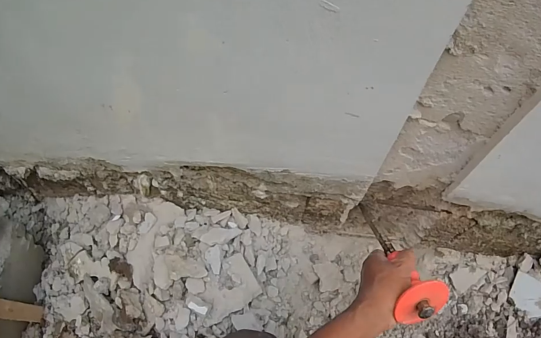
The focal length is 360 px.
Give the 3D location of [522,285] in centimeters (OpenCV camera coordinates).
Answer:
(53.0, 23.0, 58.0)

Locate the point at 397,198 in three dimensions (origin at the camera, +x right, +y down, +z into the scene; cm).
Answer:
(21.2, 4.6, 56.7)

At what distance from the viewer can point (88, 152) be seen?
0.489 meters

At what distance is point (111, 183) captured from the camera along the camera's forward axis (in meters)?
0.578

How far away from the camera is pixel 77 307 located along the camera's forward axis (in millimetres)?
564

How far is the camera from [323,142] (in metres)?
0.394

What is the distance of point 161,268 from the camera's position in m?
0.557

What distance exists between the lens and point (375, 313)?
1.251ft

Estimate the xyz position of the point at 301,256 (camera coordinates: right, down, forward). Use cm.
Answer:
(5.7, 16.5, 65.5)

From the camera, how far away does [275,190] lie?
1.683ft

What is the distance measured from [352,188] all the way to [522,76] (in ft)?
0.884

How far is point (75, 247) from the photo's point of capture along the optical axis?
23.74 inches

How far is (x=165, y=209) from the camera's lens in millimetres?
613
